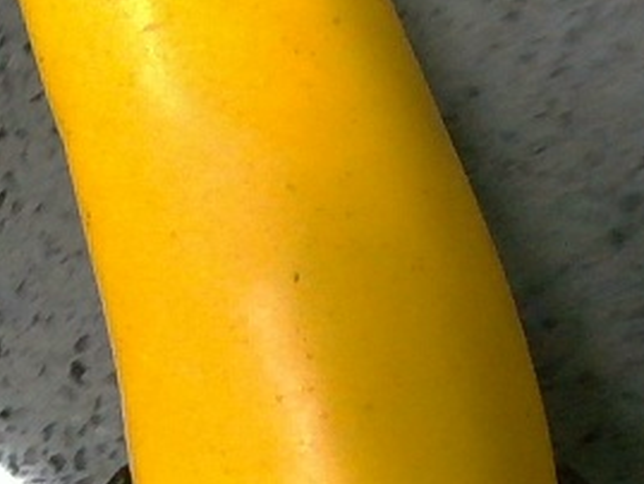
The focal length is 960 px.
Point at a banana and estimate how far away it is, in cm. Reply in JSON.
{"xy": [271, 312], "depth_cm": 7.7}
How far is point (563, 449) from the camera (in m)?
0.124
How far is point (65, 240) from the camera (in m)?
0.135
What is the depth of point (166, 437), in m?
0.080
